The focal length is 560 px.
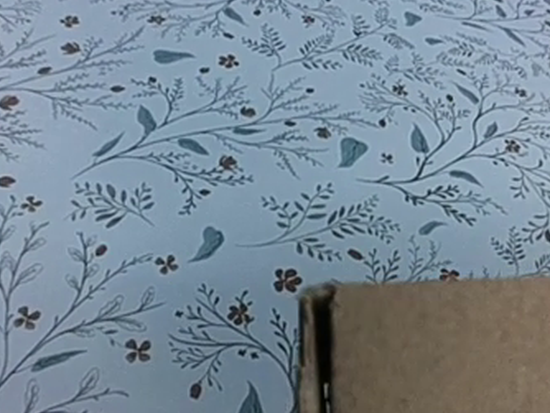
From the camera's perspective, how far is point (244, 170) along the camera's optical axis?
1.196 feet

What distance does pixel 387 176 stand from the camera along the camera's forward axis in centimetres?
38.5

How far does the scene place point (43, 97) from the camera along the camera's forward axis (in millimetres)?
375

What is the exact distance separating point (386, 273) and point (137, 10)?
0.310 meters

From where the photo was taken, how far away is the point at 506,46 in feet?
1.797

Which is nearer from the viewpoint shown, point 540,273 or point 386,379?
point 386,379

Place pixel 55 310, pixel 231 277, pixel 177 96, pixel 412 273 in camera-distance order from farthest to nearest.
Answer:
pixel 177 96, pixel 412 273, pixel 231 277, pixel 55 310

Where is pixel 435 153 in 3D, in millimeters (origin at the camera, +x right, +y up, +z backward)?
(121, 40, -411)

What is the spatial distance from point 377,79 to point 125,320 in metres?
0.291

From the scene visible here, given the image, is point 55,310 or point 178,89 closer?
point 55,310

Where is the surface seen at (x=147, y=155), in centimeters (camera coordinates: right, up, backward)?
(-8.3, 3.3, -35.8)

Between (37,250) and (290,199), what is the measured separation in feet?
0.519

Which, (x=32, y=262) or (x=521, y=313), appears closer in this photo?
(x=521, y=313)

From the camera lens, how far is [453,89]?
471mm

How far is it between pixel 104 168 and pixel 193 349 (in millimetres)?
134

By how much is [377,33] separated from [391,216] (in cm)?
22.3

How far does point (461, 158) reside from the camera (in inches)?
16.29

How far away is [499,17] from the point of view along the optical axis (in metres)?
0.592

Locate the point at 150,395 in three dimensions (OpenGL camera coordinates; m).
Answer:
(-0.062, -0.092, -0.261)

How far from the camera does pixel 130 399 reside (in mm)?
258

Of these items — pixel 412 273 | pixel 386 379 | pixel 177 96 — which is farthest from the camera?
pixel 177 96

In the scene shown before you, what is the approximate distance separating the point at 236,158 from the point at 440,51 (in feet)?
0.846

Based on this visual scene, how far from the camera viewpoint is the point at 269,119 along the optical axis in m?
0.401
